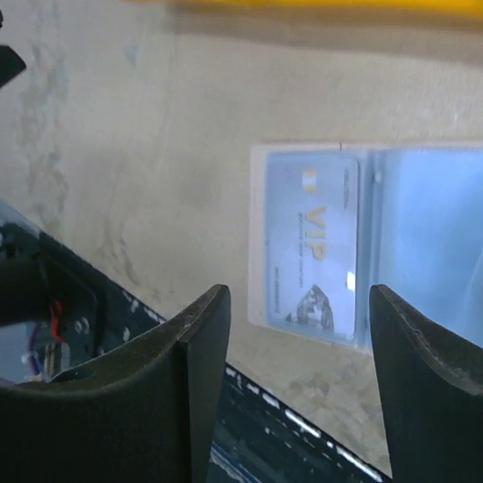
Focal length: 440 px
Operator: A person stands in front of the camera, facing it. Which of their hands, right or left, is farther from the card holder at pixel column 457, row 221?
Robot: Right.
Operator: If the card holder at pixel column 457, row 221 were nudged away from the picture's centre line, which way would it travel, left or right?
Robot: Right.
